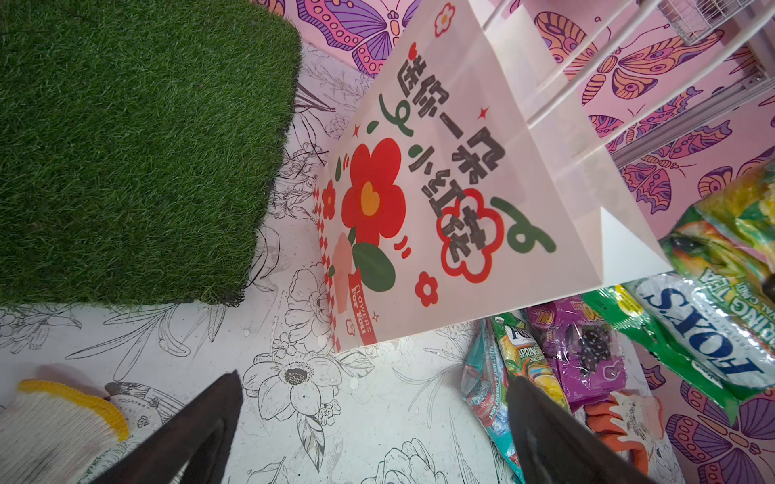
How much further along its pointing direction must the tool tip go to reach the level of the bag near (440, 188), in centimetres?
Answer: Around 10.9 centimetres forward.
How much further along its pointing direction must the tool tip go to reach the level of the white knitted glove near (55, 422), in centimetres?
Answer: Around 5.1 centimetres forward.
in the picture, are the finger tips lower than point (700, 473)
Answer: No.
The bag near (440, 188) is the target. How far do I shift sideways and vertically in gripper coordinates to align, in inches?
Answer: Go 1.7 inches right and 1.4 inches up.
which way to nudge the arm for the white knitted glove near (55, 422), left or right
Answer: Looks like left.
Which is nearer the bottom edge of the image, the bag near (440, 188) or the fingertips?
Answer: The fingertips are nearer the bottom of the image than the bag near (440, 188).
